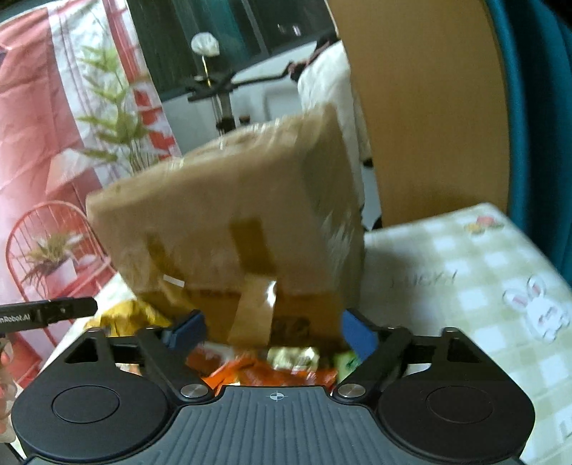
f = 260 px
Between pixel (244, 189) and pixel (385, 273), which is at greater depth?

Pixel (385, 273) sits farther back.

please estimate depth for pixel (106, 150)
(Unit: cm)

87.7 centimeters or so.

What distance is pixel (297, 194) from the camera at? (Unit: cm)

Close to 16.9 centimeters.

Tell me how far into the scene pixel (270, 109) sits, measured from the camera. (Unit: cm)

Close to 127.0 centimeters.

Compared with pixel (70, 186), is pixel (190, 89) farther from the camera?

yes

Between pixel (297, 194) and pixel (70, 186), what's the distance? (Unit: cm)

roughly 103.2 centimeters

